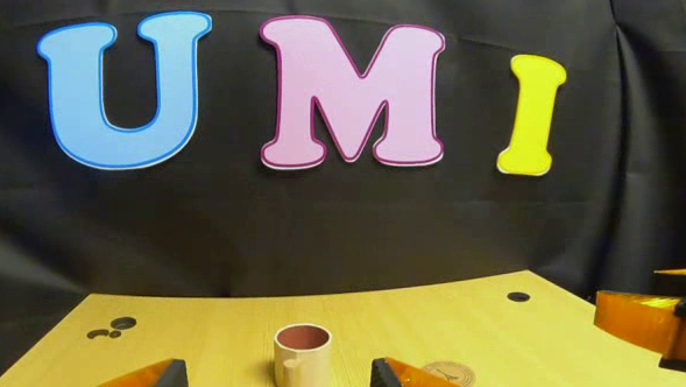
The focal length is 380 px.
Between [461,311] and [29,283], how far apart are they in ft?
2.967

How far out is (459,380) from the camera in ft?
1.548

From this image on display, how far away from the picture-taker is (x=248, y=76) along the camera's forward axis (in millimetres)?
593

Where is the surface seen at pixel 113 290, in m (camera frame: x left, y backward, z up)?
(0.475, -0.651, -0.236)

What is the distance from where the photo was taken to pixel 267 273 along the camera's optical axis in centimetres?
72.4

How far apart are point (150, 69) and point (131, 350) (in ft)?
1.796

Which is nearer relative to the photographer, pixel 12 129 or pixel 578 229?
pixel 12 129

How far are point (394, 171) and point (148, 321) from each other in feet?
1.898

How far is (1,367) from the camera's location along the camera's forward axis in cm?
44.5

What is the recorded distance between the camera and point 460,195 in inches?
30.20

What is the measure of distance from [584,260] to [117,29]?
4.360ft

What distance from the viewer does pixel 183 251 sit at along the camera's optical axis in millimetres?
669

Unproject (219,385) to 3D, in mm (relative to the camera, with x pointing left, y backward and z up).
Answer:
(165, -446, -312)

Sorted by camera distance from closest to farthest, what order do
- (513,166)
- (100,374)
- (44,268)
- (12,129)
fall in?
1. (100,374)
2. (12,129)
3. (44,268)
4. (513,166)

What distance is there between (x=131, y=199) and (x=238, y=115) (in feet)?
0.877

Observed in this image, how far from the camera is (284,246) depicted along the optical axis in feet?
2.342

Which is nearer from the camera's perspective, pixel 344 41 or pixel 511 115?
pixel 344 41

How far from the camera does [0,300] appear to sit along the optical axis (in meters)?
0.498

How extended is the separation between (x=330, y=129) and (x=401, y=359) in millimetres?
458

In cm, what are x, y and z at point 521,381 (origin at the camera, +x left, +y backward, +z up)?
(-28.2, -44.8, -31.1)

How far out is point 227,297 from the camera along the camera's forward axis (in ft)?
2.389

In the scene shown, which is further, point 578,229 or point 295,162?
point 578,229

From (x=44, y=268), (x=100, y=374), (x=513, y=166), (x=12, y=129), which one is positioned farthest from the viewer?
(x=513, y=166)
